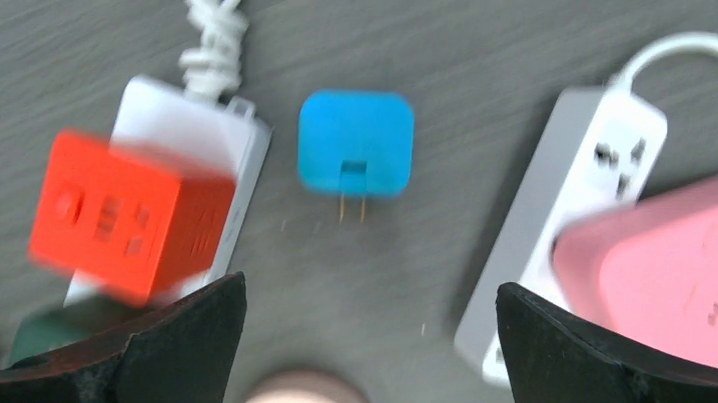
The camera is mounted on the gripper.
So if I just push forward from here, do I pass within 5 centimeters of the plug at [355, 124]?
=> Yes.
